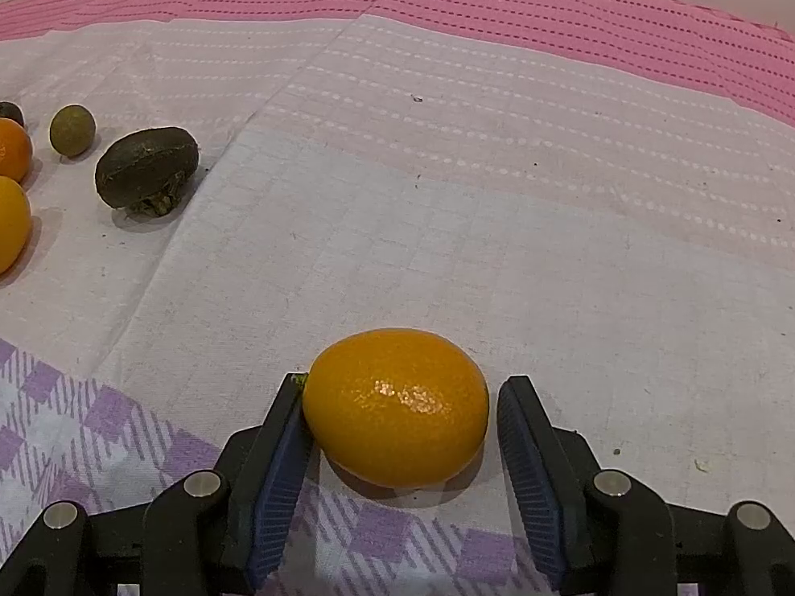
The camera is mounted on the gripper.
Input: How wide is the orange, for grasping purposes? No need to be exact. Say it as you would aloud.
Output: forty millimetres
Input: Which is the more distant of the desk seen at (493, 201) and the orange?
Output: the desk
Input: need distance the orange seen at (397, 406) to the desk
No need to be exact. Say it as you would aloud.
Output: ninety-nine millimetres
